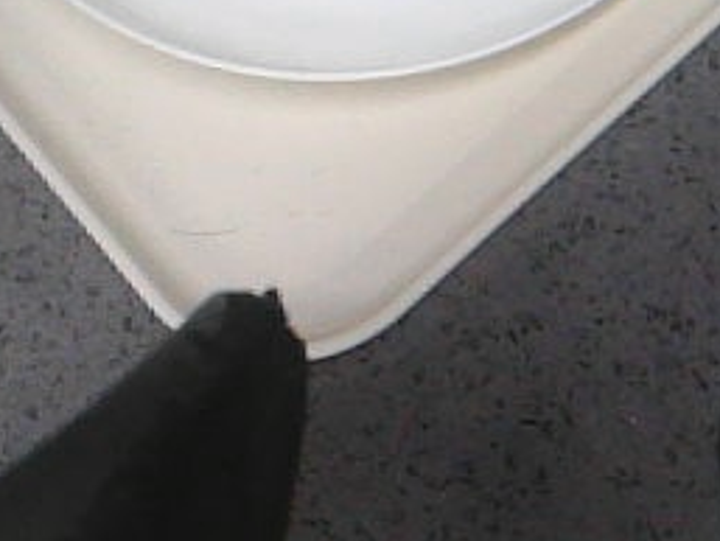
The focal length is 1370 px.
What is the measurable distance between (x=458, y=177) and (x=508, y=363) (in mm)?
39

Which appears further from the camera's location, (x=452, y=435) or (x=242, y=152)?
(x=242, y=152)

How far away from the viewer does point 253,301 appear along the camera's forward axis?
122 millimetres

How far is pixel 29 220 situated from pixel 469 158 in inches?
3.63

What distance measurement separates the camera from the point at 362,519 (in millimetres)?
270

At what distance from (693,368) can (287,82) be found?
4.07 inches

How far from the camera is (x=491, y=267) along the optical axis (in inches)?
10.97

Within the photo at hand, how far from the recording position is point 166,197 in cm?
29.1

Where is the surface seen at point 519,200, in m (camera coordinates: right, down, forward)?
(0.032, -0.014, 0.273)

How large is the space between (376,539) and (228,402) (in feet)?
0.548

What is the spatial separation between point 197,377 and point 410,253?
176 mm

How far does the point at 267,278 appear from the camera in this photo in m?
0.284

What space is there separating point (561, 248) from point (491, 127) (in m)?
0.029

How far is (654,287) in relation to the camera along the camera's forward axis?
0.895 feet

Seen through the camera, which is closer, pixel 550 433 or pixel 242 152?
pixel 550 433

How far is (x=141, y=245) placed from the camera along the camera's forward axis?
0.287 m

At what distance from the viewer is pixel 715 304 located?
0.885 feet

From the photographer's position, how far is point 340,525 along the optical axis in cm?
27.0

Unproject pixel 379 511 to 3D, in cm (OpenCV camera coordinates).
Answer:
(0.4, 4.5, 27.0)

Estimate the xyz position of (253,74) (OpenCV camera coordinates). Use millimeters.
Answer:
(-22, -40, 282)
